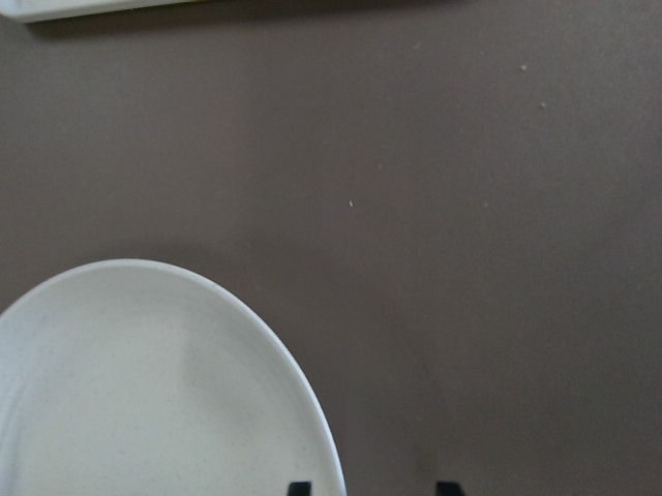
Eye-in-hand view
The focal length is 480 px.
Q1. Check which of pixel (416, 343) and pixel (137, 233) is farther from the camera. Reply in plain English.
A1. Between pixel (416, 343) and pixel (137, 233), the greater distance from the camera belongs to pixel (137, 233).

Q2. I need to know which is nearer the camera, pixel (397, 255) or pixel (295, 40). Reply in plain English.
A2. Between pixel (295, 40) and pixel (397, 255), the nearer to the camera turns out to be pixel (397, 255).

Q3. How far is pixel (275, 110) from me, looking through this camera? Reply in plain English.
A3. Pixel (275, 110) lies at roughly 9.0 inches from the camera.

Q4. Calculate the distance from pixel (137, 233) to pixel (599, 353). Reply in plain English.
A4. The vector from pixel (137, 233) to pixel (599, 353) has a length of 8.2 inches.

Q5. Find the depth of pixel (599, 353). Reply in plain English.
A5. The range from the camera to pixel (599, 353) is 6.7 inches.

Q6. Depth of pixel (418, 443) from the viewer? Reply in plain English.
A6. The distance between the camera and pixel (418, 443) comes out to 7.1 inches.

